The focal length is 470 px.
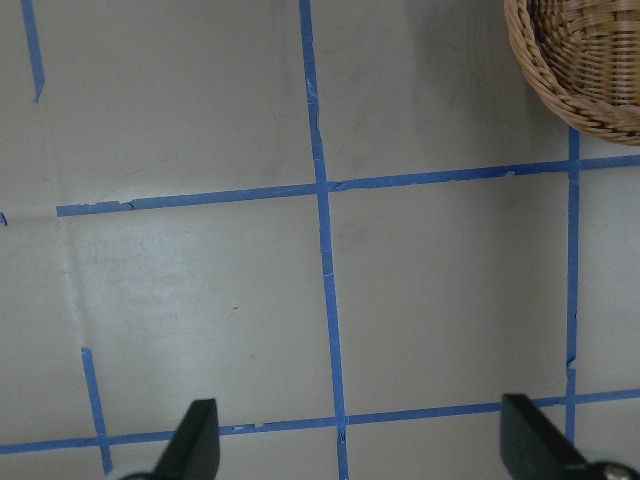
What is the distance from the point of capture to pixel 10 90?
1.355 ft

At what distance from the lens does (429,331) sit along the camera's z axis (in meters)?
0.459

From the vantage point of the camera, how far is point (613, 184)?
1.427 ft

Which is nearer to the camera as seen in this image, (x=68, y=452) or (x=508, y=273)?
(x=508, y=273)

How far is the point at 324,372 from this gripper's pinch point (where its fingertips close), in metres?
0.314

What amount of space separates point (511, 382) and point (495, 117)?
0.860 ft

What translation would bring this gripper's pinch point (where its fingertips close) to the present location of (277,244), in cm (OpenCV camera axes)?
(-5.4, -5.3, 28.0)

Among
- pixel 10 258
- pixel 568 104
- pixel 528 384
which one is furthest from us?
pixel 528 384

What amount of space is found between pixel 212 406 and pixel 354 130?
0.325 m

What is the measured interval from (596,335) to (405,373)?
0.194 m

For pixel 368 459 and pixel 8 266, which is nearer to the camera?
pixel 8 266

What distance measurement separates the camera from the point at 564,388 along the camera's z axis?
0.472 meters

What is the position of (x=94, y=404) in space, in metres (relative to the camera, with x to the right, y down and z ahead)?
(-0.229, 0.166, 0.468)

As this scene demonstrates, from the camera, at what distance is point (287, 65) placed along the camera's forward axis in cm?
41.2

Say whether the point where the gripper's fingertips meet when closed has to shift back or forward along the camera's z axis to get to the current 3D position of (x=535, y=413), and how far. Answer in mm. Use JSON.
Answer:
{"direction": "back", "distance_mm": 31}

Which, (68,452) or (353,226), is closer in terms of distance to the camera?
(353,226)

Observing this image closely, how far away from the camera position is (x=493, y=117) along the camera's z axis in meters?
0.422

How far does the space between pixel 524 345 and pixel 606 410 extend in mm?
117

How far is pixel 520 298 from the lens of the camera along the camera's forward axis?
0.454m

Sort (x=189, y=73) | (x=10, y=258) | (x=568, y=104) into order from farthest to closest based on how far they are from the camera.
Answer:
(x=10, y=258)
(x=189, y=73)
(x=568, y=104)

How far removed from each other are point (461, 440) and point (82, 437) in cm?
39.0

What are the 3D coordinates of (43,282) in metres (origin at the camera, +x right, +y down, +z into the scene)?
(-0.267, 0.041, 0.445)

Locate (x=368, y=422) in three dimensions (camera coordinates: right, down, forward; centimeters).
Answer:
(4.7, 18.7, 47.6)

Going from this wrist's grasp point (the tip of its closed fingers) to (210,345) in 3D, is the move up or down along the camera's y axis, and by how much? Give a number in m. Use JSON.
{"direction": "down", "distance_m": 0.046}

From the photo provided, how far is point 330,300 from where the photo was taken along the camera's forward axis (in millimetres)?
452

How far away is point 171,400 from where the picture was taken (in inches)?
18.45

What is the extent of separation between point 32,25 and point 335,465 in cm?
50.6
